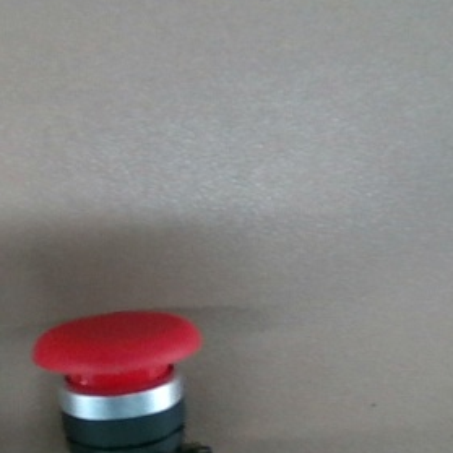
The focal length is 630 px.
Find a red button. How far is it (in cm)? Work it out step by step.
Location: (109, 354)
Endpoints: (33, 353), (190, 353)
Apparent span = 190 − 33 = 157 px
Physical span ≈ 3.6 cm
Depth = focal length × physical span ÷ apparent span = 630 × 3.6 ÷ 157 = 14.4 cm
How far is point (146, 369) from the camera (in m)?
0.143
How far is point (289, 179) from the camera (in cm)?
16.3
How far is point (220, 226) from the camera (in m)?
0.164
